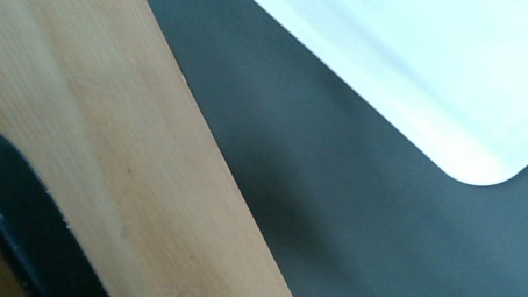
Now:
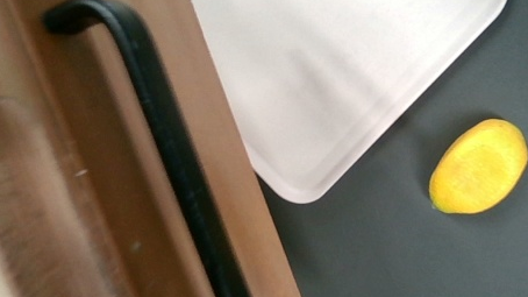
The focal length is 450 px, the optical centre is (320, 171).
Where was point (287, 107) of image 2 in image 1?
[463, 55]
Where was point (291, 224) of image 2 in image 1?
[462, 208]
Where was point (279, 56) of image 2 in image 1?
out of view
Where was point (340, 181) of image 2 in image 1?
out of view
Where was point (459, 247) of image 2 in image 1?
out of view
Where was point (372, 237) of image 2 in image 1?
out of view
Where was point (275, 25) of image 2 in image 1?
out of view
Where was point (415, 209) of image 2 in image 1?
out of view
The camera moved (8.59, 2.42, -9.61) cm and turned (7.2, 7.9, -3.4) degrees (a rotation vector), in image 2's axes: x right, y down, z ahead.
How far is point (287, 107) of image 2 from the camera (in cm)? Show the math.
In image 1: (463, 55)
Lens distortion: small
With the camera's turn undone = (463, 55) rotated by (-7.2, -7.9, 3.4) degrees = (399, 123)
Parallax in x = 399 - 287 = 112 px
Pixels from centre = 399 - 320 = 79 px
Depth = (focal length · move right - pixels from centre · move ahead) / parallax = (450 · 8.59 - 79 · (-9.61)) / 112 = (3865.5 - (-759.19)) / 112 = 4624.69 / 112 = 41.3 cm
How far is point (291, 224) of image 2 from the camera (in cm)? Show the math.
In image 1: (462, 208)
Lens distortion: small
With the camera's turn undone = (462, 208) rotated by (-7.2, -7.9, 3.4) degrees = (394, 270)
Parallax in x = 394 - 291 = 103 px
Pixels from centre = 394 - 320 = 74 px
Depth = (focal length · move right - pixels from centre · move ahead) / parallax = (450 · 8.59 - 74 · (-9.61)) / 103 = (3865.5 - (-711.14)) / 103 = 4576.64 / 103 = 44.4 cm
